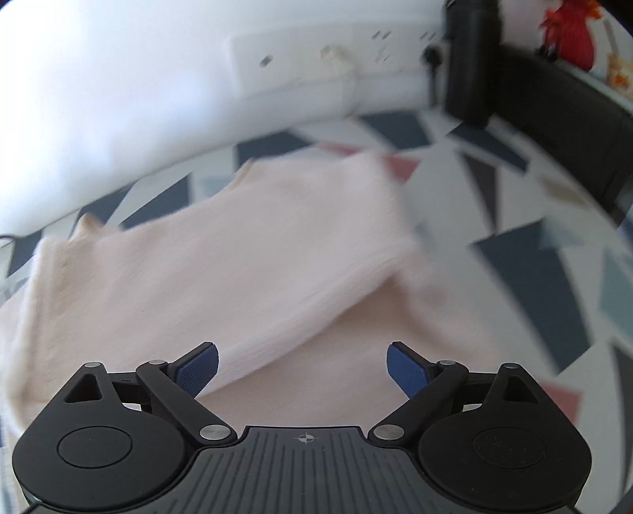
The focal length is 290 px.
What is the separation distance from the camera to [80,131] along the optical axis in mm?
282

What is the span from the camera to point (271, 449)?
5.2 cm

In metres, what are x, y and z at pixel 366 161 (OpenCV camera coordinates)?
(0.063, -0.111, 0.270)

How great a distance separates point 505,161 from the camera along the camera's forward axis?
0.969 feet

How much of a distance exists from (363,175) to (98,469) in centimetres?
27.3

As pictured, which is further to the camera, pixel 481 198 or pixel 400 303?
pixel 481 198

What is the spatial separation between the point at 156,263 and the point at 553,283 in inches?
13.72

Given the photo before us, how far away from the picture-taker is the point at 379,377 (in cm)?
16.5

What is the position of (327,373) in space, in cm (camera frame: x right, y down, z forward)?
(1.5, 6.0, 17.2)

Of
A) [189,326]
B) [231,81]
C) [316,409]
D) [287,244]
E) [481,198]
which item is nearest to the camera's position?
[316,409]

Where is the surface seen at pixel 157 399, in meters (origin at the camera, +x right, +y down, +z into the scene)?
(-0.039, 0.033, 0.067)

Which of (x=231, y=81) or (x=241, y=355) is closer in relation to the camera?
(x=241, y=355)

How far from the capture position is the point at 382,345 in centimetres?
17.3

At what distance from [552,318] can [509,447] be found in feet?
0.68

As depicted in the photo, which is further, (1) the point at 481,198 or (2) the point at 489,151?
(2) the point at 489,151

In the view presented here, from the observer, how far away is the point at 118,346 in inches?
7.00

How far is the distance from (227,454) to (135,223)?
326 mm

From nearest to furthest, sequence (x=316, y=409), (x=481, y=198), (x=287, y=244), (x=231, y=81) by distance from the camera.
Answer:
1. (x=316, y=409)
2. (x=287, y=244)
3. (x=481, y=198)
4. (x=231, y=81)

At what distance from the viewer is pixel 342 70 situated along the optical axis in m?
0.33

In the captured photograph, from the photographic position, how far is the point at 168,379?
78 mm

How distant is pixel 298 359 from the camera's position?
0.18m

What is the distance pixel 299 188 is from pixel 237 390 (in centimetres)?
17.6

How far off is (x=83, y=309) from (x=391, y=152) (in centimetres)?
36.1
